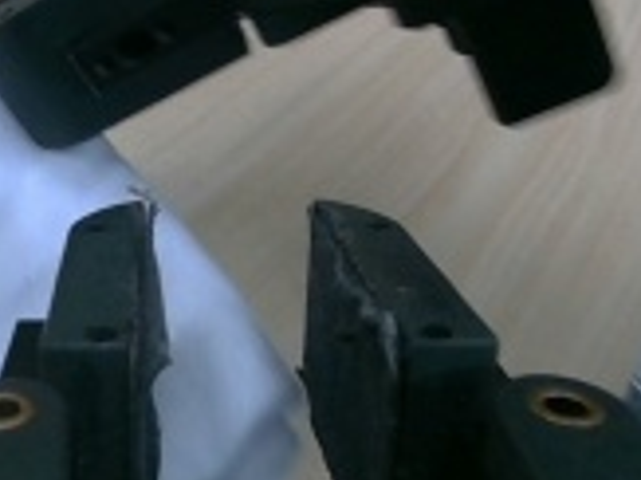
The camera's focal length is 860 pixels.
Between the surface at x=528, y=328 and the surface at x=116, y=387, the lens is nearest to the surface at x=116, y=387.
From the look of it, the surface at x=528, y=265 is 247 mm from the camera.
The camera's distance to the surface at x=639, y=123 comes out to 321 mm.
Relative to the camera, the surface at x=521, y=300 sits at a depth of 238 mm.
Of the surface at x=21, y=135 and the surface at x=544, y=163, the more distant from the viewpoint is the surface at x=544, y=163.
